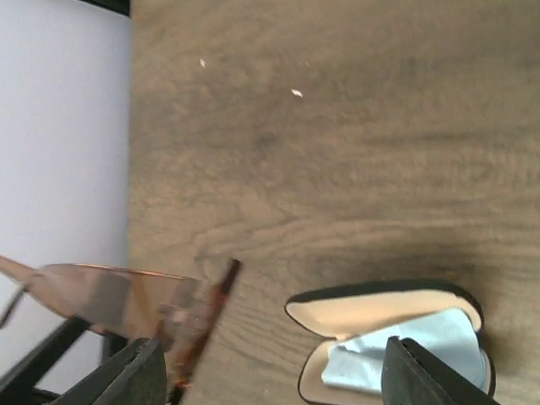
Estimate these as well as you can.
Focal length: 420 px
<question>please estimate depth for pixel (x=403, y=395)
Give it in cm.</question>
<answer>Roughly 8.8 centimetres.</answer>
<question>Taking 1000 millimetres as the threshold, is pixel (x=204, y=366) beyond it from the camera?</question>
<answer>No.</answer>
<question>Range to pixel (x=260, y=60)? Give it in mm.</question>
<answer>Pixel (x=260, y=60) sits about 467 millimetres away.</answer>
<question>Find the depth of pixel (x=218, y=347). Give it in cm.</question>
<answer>50.9 centimetres or so.</answer>
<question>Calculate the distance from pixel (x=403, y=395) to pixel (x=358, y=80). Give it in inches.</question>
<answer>They're about 12.8 inches apart.</answer>
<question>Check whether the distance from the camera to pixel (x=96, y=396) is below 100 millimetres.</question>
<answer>Yes.</answer>
